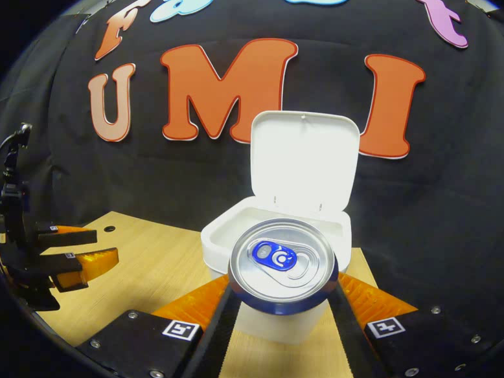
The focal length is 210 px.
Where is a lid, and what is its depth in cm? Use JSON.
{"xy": [302, 142], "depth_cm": 34.9}
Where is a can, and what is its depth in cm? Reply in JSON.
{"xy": [282, 259], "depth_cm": 10.3}
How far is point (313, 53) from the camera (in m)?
0.384
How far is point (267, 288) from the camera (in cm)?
9.5
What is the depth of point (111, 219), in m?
0.678
